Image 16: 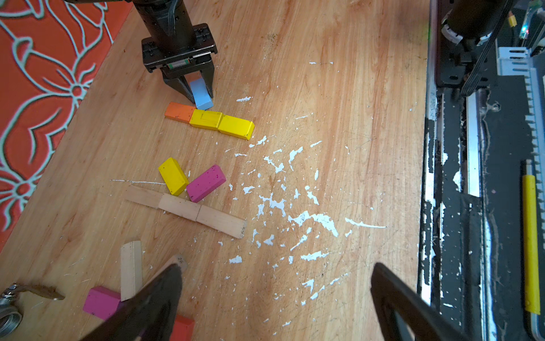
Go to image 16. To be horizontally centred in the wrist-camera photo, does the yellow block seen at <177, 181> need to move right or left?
right

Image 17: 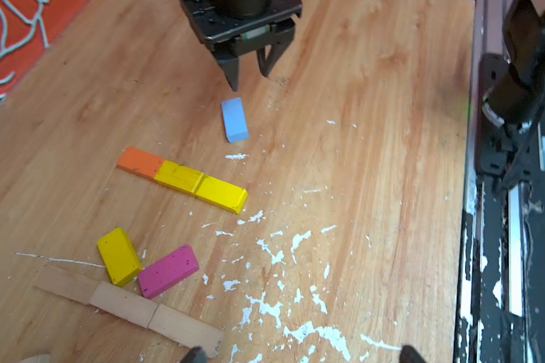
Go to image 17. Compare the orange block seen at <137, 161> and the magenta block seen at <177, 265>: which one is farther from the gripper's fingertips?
orange block

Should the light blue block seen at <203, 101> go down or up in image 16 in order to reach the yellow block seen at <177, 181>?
down

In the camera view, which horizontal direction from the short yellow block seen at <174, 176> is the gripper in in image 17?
right

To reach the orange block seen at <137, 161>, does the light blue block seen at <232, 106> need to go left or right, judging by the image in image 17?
left

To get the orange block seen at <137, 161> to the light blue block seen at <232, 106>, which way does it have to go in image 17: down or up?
up

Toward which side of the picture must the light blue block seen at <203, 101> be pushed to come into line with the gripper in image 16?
right

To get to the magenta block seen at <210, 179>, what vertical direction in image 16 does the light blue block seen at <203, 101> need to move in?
down

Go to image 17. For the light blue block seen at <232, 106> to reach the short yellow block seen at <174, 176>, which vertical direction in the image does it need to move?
down

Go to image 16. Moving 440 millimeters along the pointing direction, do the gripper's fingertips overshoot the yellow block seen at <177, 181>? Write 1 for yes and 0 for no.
1

